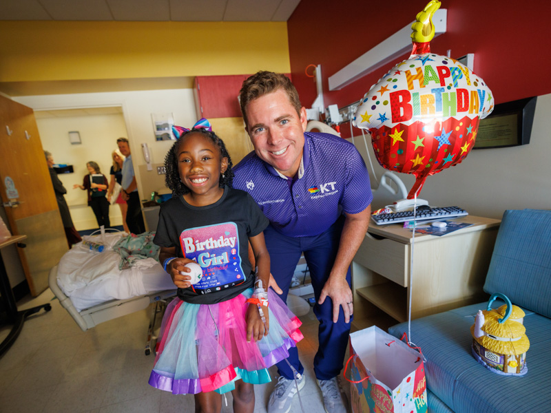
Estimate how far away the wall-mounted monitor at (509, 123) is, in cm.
121.2
